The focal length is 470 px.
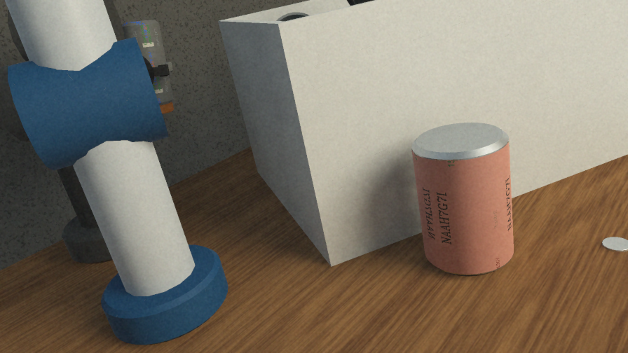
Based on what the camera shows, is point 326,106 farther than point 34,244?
No

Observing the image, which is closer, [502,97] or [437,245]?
[437,245]

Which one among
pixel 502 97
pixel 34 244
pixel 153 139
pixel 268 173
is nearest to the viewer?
pixel 153 139

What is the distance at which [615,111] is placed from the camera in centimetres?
50.2

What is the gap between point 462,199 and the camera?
0.357 m

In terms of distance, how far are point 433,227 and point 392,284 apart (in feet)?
0.195

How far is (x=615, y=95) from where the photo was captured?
49.5cm

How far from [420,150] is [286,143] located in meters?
0.143

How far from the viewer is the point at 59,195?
76.1 cm

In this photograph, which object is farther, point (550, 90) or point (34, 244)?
point (34, 244)

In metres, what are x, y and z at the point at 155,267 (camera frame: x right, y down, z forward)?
(-0.128, 0.073, 0.383)

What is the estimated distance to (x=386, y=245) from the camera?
45.4 cm

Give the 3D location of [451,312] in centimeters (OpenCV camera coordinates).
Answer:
(10.3, 10.2, 35.3)

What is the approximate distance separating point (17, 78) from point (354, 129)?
9.84 inches

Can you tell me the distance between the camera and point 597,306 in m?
0.330

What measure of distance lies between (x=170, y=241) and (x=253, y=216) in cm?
19.0

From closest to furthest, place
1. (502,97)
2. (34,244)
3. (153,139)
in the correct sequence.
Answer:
(153,139) < (502,97) < (34,244)

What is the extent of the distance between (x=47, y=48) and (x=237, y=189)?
1.202 feet

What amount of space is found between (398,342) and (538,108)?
0.910 feet

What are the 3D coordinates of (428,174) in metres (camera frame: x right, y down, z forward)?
(0.088, -0.001, 0.364)

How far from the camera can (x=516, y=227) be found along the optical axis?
439mm

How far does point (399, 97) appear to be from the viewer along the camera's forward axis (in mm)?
411

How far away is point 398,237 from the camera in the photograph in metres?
0.456
